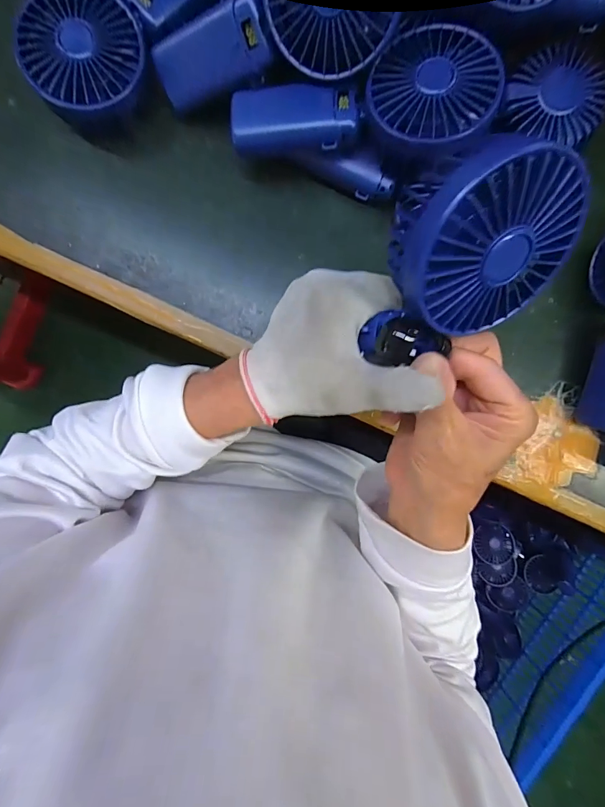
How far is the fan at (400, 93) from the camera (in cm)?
27.4
